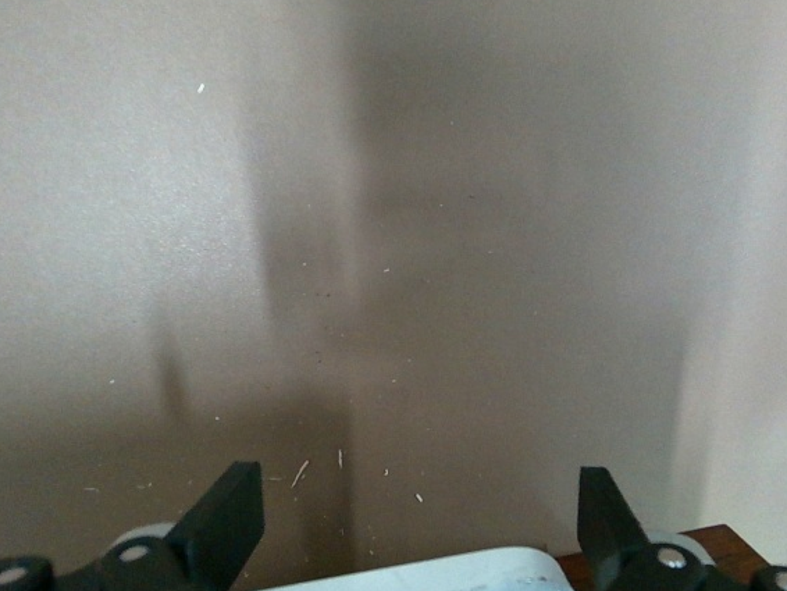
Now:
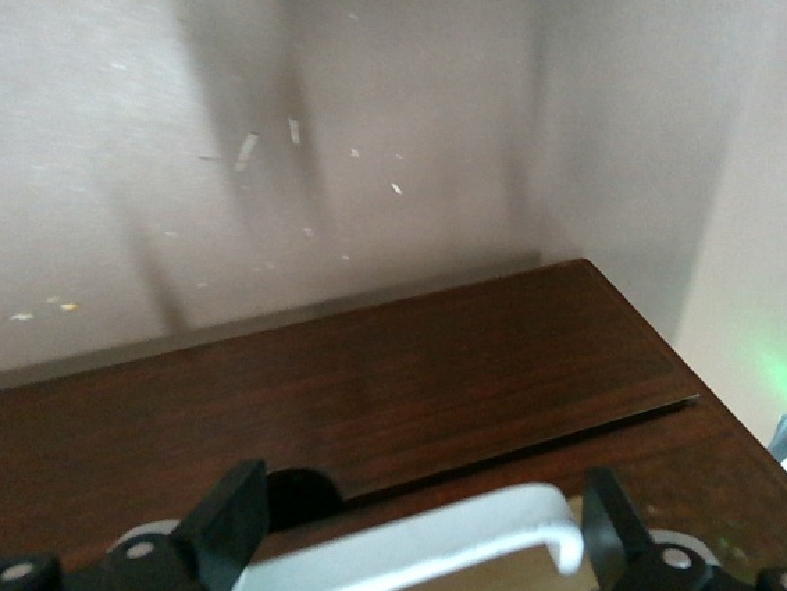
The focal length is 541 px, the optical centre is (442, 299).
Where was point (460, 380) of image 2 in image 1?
out of view
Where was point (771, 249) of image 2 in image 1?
[767, 542]
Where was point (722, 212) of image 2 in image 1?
[712, 510]
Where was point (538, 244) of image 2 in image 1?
[542, 540]
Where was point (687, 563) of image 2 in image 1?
on the gripper
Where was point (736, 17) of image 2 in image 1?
[698, 367]
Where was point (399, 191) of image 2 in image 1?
[421, 500]
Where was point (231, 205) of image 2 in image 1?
[282, 512]
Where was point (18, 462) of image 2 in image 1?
out of view
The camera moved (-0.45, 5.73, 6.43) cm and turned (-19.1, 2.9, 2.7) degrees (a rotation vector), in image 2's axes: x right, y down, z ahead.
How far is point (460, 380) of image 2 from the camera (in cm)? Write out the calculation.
Match in image 1: out of view, so can't triangulate
Depth ≈ 22.4 cm
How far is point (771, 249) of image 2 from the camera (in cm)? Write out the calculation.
Match in image 1: (767, 542)
Lens distortion: small
Without the rotation = (767, 542) rotated by (19.1, -2.9, -2.7) degrees = (713, 331)
Parallax in y = 331 − 249 = 82 px
Pixels from centre = 331 − 299 = 32 px
Depth = (focal length × move down − pixels from centre × move ahead) / parallax = (541 × 5.73 − 32 × 6.43) / 82 = (3099.93 − 205.76) / 82 = 2894.17 / 82 = 35.3 cm
